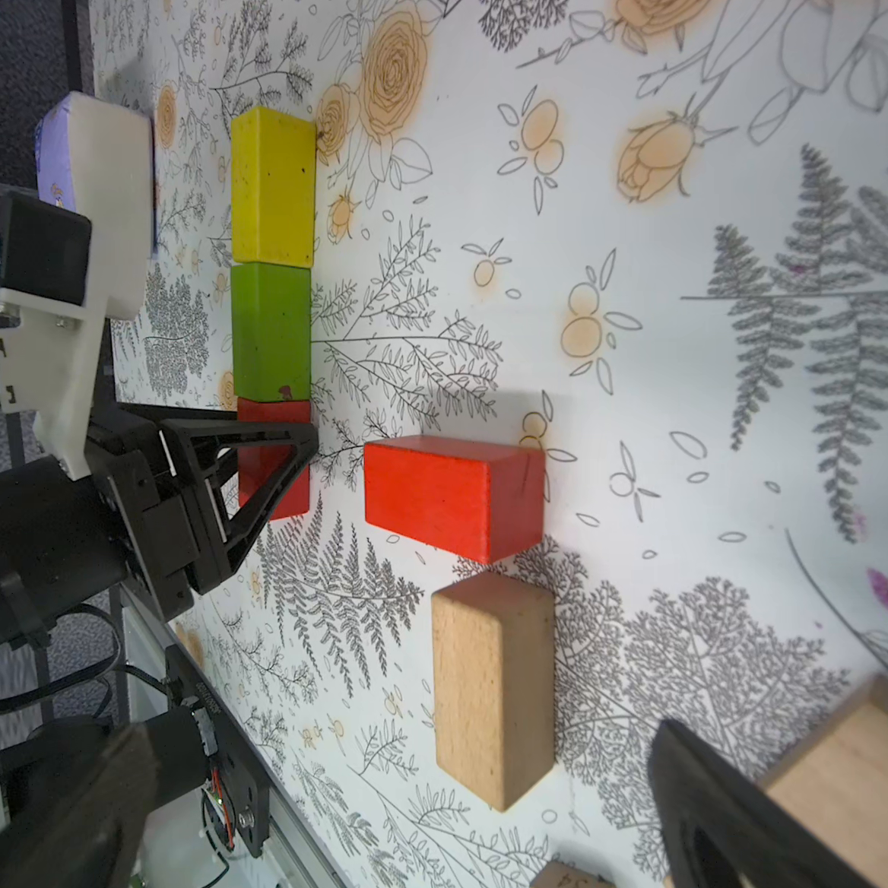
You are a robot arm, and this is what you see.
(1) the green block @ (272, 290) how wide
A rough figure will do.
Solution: 38 mm
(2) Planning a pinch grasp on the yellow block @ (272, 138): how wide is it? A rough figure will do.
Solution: 38 mm
